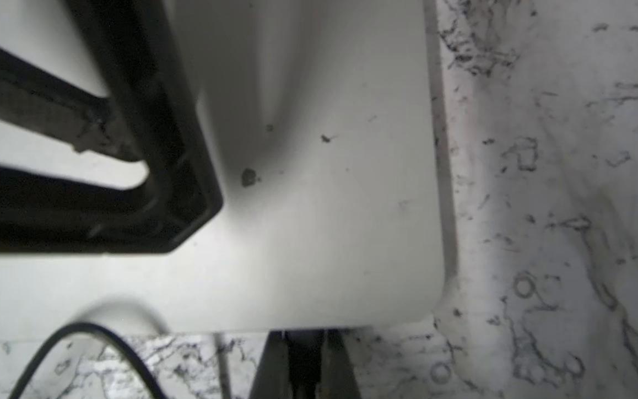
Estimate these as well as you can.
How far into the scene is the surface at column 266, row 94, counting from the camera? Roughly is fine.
9 cm
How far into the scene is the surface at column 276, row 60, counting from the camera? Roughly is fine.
9 cm
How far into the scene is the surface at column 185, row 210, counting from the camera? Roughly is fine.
7 cm
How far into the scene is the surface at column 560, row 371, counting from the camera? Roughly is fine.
10 cm
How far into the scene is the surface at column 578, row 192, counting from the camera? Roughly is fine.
10 cm
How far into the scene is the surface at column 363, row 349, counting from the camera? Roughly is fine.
10 cm
